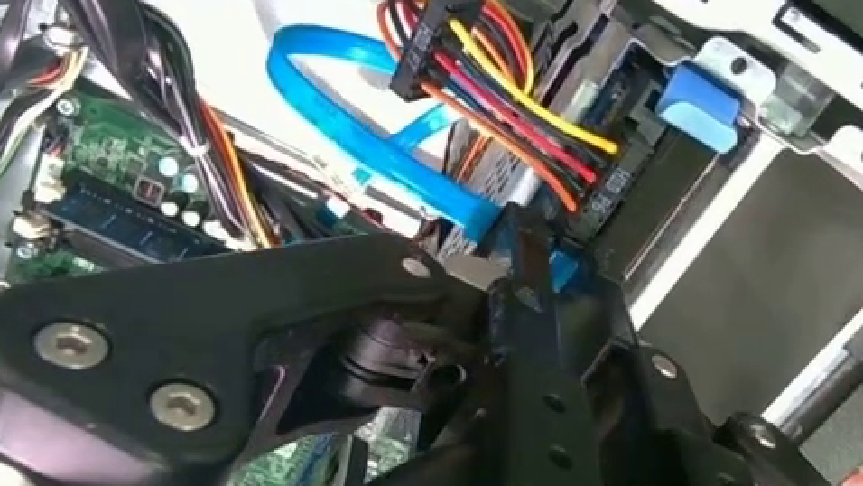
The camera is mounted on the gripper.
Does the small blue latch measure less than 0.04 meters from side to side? Yes
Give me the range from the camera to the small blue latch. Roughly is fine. Its depth is about 0.14 meters.
